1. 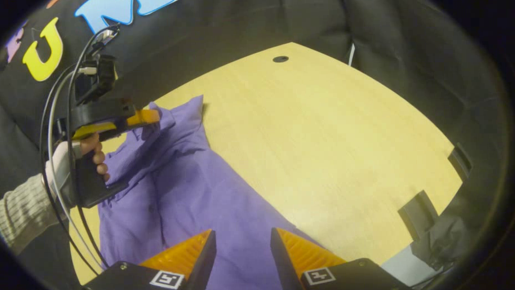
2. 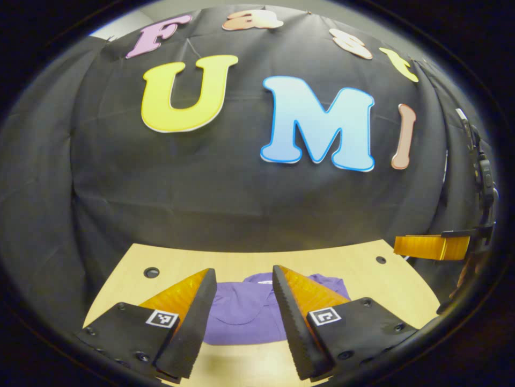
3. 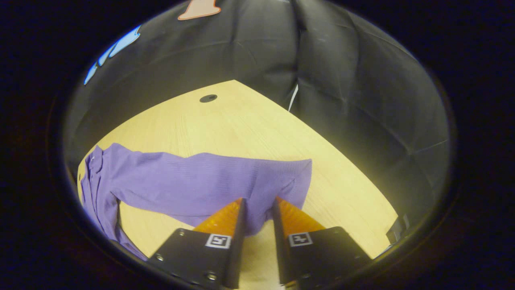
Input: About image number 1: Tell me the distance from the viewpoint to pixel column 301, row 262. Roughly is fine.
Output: 8 cm
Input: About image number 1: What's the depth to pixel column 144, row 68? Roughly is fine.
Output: 50 cm
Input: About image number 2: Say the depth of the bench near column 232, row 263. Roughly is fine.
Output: 54 cm
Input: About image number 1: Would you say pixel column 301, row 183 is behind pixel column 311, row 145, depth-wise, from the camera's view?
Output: Nope
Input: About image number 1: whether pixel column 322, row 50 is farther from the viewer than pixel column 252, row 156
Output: Yep
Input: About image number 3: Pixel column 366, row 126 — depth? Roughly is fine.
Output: 31 cm
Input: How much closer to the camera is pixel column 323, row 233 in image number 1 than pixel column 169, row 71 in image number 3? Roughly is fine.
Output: 12 cm
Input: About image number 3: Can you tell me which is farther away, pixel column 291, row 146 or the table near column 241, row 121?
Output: The table near column 241, row 121
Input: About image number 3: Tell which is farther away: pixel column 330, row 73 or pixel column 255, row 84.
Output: Pixel column 255, row 84
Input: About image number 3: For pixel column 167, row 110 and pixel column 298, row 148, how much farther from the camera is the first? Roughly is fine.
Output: 12 cm
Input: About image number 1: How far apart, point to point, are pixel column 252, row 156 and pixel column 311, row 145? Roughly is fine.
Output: 10 cm
